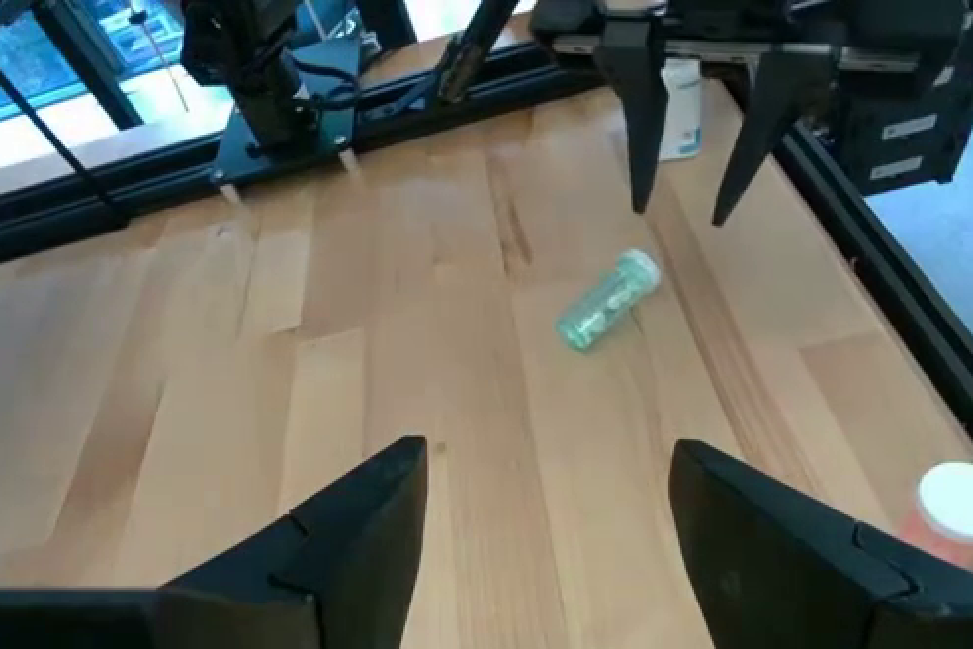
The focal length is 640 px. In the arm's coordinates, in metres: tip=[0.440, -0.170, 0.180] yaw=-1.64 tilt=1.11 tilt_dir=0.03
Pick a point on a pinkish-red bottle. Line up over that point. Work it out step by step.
Pinkish-red bottle: at (964, 507)
Spot straight below the gripper: below the picture
Gap right in the picture ≈ 0.120 m
Gap up in the picture ≈ 0.043 m
Picture right, in the arm's axes = (cos(yaw), sin(yaw)) = (cos(-1.64), sin(-1.64)) = (-0.069, -0.998)
Picture up, in the arm's axes = (-sin(yaw), cos(yaw)) = (0.998, -0.069)
Move = gap right · picture right + gap up · picture up = 0.120 · (-0.069, -0.998) + 0.043 · (0.998, -0.069) = (0.035, -0.123) m
Goal = tip + move = (0.440, -0.170) + (0.035, -0.123) = (0.475, -0.293) m
Distance to move = √(0.035² + (-0.123)²) = 0.128 m
Lined up to begin with (within 0.02 m)? 0.128 ≥ 0.02, so no
